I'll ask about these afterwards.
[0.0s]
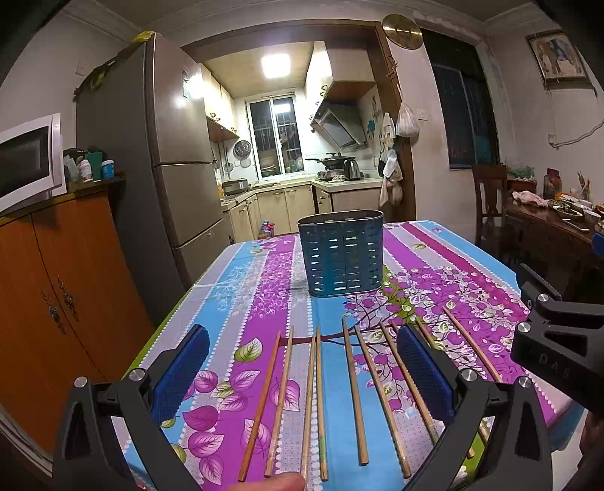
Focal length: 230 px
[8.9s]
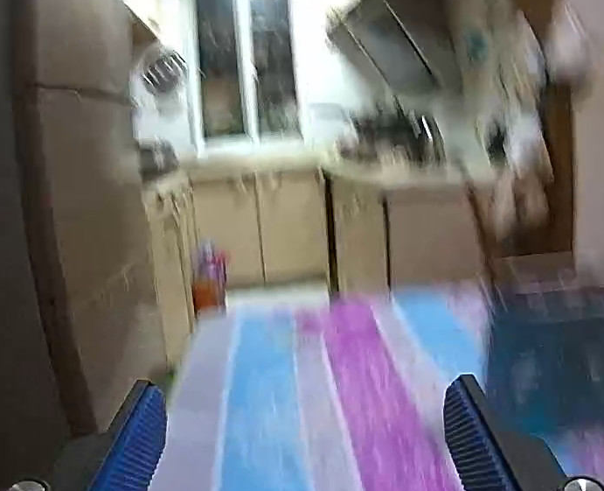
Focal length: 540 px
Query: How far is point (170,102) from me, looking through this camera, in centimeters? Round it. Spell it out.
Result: three hundred forty-six centimetres
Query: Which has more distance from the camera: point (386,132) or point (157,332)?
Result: point (386,132)
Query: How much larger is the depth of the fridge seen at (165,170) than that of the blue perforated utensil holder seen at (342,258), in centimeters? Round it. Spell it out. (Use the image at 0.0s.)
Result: thirty-nine centimetres
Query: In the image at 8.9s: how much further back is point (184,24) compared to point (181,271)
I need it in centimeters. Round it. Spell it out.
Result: ninety-five centimetres
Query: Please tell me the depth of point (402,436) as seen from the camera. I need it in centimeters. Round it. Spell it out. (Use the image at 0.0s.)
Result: sixteen centimetres
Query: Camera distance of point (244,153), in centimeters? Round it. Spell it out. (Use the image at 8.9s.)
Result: three hundred sixty-one centimetres
